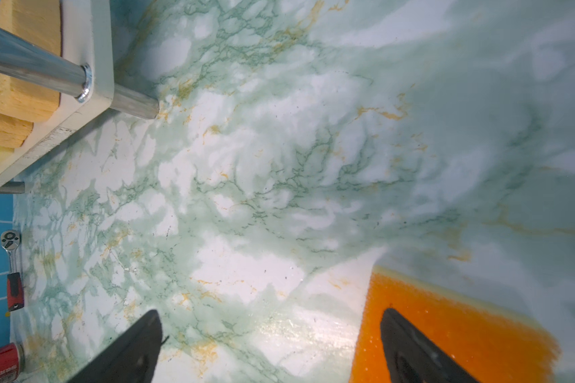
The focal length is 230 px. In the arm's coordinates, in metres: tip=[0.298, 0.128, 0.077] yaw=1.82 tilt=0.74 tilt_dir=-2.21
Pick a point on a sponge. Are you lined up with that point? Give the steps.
Sponge: pixel (27, 15)
Going straight down, the gripper lands at: (316, 279)
Error right in the image ≈ -0.233 m
Error up in the image ≈ 0.206 m
Image right, in the arm's axes = (cos(yaw), sin(yaw)) = (cos(1.82), sin(1.82)) = (-0.247, 0.969)
Image up, in the arm's axes = (-sin(yaw), cos(yaw)) = (-0.969, -0.247)
Move = error right × image right + error up × image up = -0.233 × (-0.247, 0.969) + 0.206 × (-0.969, -0.247) = (-0.142, -0.277) m
Target = tip + move = (0.298, 0.128) + (-0.142, -0.277) = (0.156, -0.149) m
Length of the move = √((-0.142)² + (-0.277)²) = 0.311 m
Lined up (within 0.02 m)? 0.311 ≥ 0.02, so no
